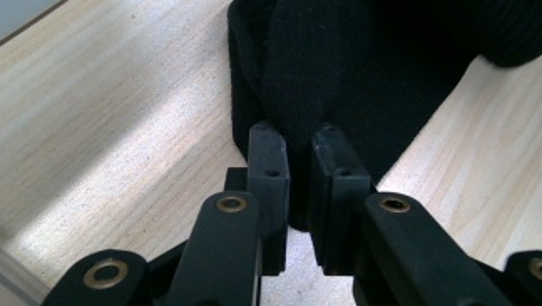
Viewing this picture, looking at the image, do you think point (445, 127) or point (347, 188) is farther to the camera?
point (445, 127)

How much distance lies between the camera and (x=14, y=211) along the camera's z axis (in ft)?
0.313

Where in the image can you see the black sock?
[348,59]

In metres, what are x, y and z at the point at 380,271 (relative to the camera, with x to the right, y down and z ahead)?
(0.019, 0.021, 0.064)

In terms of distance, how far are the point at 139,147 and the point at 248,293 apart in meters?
0.076

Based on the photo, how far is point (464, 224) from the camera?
0.461ft

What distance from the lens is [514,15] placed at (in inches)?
4.42

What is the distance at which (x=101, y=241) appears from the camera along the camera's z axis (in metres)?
0.100

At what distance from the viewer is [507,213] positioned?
149mm

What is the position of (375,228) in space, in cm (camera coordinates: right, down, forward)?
(1.7, 1.3, 6.1)

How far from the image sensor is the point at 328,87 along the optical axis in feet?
0.282

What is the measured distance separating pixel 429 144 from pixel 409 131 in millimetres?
15

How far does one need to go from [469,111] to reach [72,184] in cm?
15.4

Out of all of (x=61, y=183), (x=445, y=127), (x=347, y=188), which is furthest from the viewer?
(x=445, y=127)

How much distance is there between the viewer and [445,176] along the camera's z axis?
143 mm

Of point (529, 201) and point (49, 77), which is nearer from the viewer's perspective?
point (49, 77)

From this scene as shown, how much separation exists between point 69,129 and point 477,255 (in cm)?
14.9

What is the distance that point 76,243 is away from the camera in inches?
3.87
